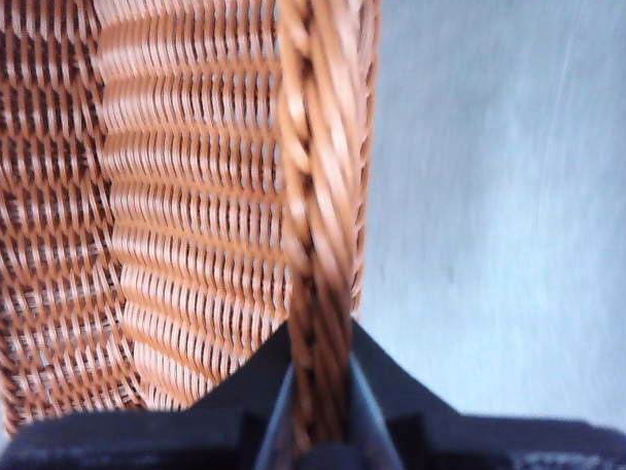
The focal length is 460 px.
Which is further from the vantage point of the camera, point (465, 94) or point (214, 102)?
point (465, 94)

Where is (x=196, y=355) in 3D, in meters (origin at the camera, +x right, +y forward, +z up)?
(-0.055, 0.221, -0.057)

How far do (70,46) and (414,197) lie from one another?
254 mm

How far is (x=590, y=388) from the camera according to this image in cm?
35.4

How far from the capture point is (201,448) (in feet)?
0.175

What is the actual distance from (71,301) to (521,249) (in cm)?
31.4

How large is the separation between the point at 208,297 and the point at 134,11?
0.137 m

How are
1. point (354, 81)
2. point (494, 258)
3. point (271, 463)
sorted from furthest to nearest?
point (494, 258), point (354, 81), point (271, 463)

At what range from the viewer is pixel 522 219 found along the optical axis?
364 millimetres

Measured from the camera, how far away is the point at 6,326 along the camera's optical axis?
0.234 meters

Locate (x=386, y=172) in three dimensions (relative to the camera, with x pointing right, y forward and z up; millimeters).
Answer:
(60, 378, 51)

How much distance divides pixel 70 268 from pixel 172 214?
0.070 meters

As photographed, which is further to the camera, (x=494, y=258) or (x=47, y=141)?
(x=494, y=258)

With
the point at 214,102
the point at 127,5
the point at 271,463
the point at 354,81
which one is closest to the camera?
the point at 271,463

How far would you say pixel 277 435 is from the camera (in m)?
0.070

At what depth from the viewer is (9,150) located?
23.2 centimetres

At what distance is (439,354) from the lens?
14.44 inches

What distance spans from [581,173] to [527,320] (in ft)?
0.401

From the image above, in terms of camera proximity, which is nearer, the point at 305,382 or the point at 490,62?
the point at 305,382

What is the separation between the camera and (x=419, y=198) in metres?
0.374

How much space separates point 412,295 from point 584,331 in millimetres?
133

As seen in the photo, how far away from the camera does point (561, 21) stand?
0.366m

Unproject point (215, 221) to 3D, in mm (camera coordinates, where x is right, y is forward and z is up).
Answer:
(-42, 203, 6)
